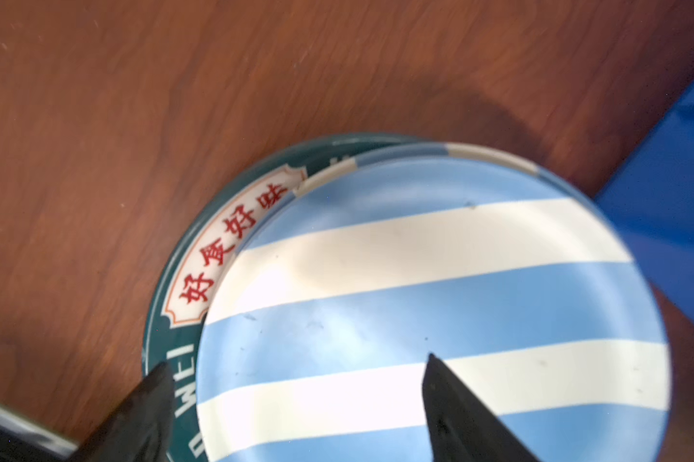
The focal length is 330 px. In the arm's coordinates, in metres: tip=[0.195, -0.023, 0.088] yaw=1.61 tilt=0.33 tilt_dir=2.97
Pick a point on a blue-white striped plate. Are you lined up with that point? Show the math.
Blue-white striped plate: pixel (432, 247)
Going straight down, the gripper lands at: (288, 291)
Offset right in the image: about 0.062 m
Offset up in the image: about 0.021 m
Image right, in the arm's axes = (cos(yaw), sin(yaw)) = (cos(1.61), sin(1.61)) = (-0.039, 0.999)
Image up, in the arm's axes = (-sin(yaw), cos(yaw)) = (-0.999, -0.039)
Move = offset right * image right + offset up * image up = 0.062 * (-0.039, 0.999) + 0.021 * (-0.999, -0.039) = (-0.023, 0.061) m
Target = tip + move = (0.195, -0.023) + (-0.023, 0.061) = (0.172, 0.038) m
Length of the move = sqrt((-0.023)^2 + 0.061^2) = 0.065 m
Lined up (within 0.02 m)? 0.065 >= 0.02, so no
